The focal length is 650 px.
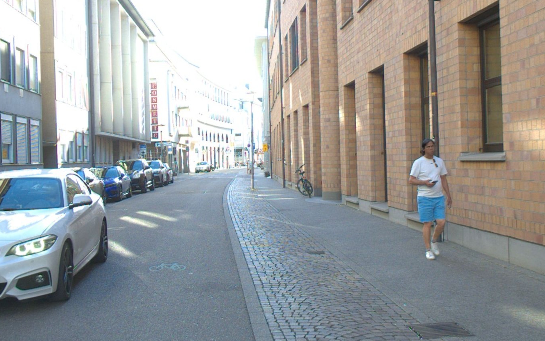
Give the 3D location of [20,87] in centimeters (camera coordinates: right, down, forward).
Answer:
(-925, -290, 2374)

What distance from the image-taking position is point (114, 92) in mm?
43344

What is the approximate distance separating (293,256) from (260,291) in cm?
257

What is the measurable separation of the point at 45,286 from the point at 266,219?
9735 millimetres

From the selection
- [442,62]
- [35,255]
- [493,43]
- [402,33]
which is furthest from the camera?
[402,33]

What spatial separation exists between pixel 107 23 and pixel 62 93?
35.7 feet

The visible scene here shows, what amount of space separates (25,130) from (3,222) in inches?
721

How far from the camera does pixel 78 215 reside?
8.01 meters

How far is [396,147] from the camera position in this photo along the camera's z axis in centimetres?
1422

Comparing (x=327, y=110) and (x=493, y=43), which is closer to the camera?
(x=493, y=43)

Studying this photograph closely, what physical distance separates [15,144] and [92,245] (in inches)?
629

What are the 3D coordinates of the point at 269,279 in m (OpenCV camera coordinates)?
(-0.03, 1.36, 8.53)

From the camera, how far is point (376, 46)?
15.7 m

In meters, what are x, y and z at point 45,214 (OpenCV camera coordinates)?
(-2.64, 0.49, 7.58)

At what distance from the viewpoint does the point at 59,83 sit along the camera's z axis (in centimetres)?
2937

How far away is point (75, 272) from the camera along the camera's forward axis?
774 cm

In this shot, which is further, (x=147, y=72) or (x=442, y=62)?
(x=147, y=72)

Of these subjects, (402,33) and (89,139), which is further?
(89,139)

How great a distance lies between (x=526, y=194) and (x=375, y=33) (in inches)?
317

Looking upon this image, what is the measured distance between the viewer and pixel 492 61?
10480 mm

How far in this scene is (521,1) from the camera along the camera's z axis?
27.5 feet

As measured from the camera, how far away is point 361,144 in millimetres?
17500

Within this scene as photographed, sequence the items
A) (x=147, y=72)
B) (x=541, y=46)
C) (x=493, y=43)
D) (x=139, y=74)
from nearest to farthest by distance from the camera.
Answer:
(x=541, y=46), (x=493, y=43), (x=139, y=74), (x=147, y=72)
